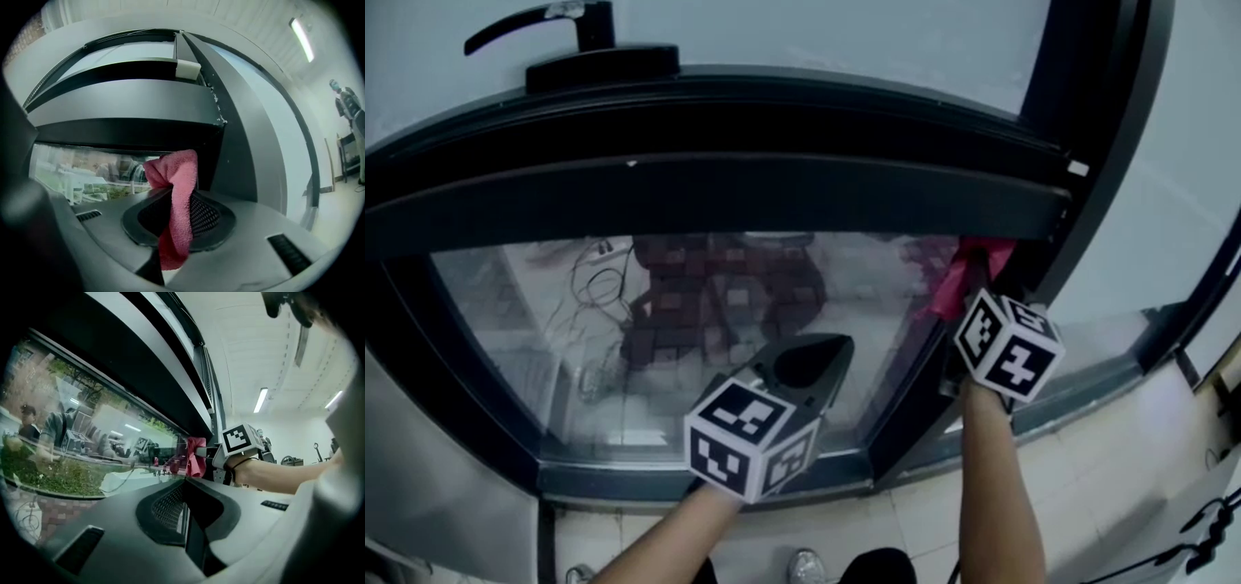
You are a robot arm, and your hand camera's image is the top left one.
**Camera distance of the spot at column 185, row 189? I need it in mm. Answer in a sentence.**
The distance from the camera to the spot at column 185, row 189 comes out to 91 millimeters.

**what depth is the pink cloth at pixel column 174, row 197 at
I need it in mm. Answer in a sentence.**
The camera sees the pink cloth at pixel column 174, row 197 at a depth of 91 millimeters.

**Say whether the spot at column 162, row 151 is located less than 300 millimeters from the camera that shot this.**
yes

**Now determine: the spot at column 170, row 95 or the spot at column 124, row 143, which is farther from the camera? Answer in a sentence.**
Of the spot at column 170, row 95 and the spot at column 124, row 143, the one with the larger depth is the spot at column 124, row 143.

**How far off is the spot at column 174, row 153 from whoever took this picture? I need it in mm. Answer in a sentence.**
From where the picture was taken, the spot at column 174, row 153 is about 102 millimeters away.

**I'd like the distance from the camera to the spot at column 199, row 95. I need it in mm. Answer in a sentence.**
The camera depth at the spot at column 199, row 95 is 75 millimeters.

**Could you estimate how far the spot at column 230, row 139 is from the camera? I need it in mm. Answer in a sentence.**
The camera depth at the spot at column 230, row 139 is 66 millimeters.

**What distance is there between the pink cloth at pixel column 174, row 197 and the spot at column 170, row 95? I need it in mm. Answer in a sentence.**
The estimated distance from the spot at column 170, row 95 to the pink cloth at pixel column 174, row 197 is 106 millimeters.

